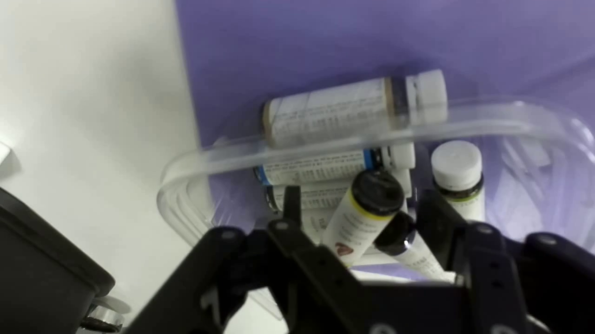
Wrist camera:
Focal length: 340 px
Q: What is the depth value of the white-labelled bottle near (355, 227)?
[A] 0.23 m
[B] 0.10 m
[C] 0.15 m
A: C
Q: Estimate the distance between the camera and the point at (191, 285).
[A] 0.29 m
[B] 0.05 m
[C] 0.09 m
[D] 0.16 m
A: C
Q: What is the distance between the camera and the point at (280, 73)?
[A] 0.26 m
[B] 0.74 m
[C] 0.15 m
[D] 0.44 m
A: C
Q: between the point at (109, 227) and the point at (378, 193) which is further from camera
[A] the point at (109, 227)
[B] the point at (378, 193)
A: A
